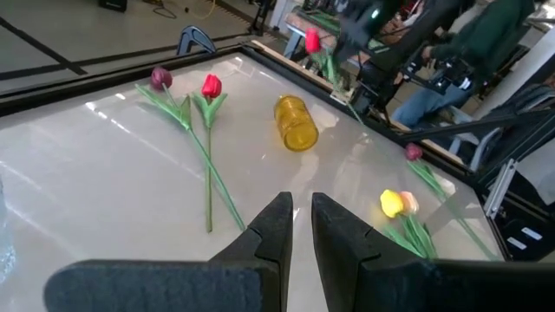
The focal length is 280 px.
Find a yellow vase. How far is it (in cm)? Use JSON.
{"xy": [297, 128], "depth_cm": 47.3}
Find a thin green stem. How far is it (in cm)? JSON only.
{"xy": [234, 212], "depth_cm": 34.0}
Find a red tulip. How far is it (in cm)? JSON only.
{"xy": [211, 90], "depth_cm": 49.9}
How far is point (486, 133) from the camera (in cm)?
69.7
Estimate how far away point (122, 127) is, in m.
0.372
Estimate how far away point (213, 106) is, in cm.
47.1
